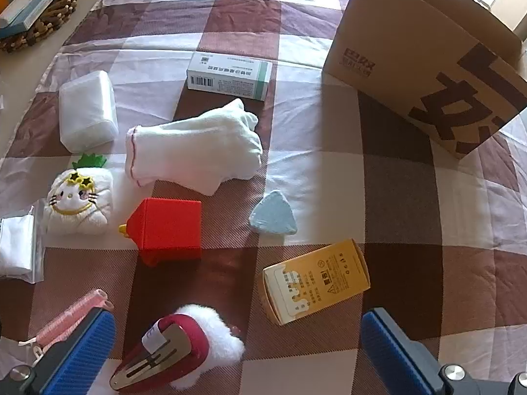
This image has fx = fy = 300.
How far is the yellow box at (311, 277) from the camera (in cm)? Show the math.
True span ≈ 4.6 cm
Edges: (303, 254), (323, 310)
Apparent span = √((323 - 303)² + (310 - 254)²) = 59 px
Distance from the camera = focal length × true span / apparent span = 300 × 4.6 / 59 = 23.4 cm
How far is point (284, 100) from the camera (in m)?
0.326
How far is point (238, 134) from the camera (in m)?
0.264
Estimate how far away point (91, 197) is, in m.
0.246
